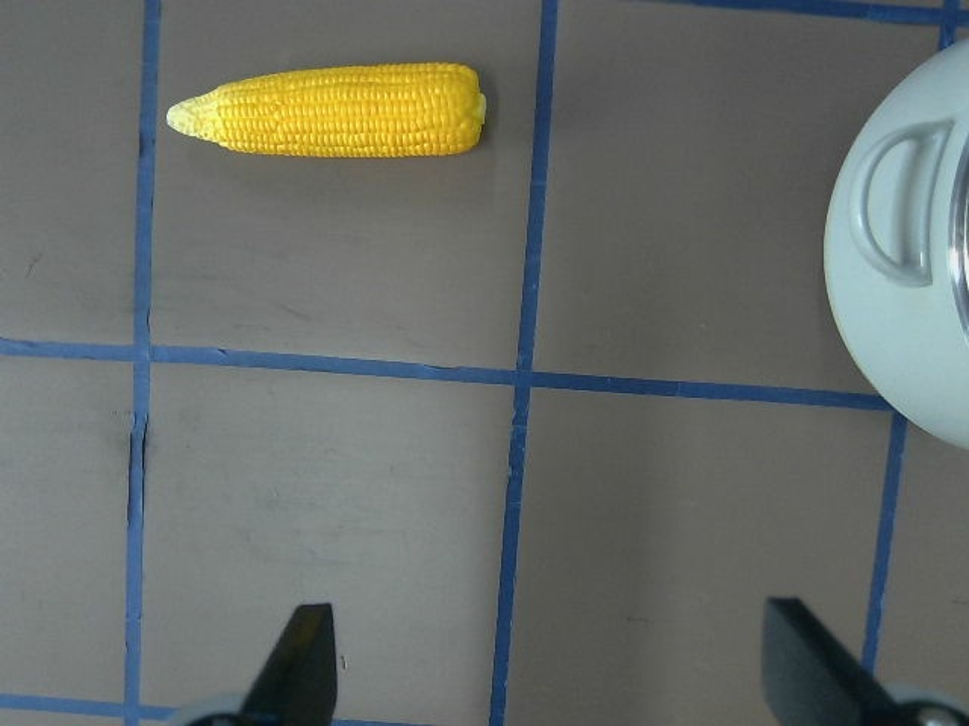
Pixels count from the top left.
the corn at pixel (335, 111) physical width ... 0.05 metres
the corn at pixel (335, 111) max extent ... 0.18 metres
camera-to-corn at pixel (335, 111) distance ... 0.38 metres
